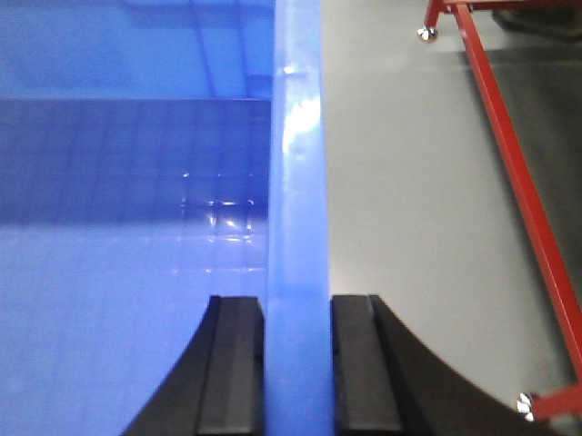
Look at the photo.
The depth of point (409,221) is 4.5 ft.
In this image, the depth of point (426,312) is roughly 4.0 ft.
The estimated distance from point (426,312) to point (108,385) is 3.6 ft.
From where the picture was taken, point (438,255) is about 4.3 ft away.
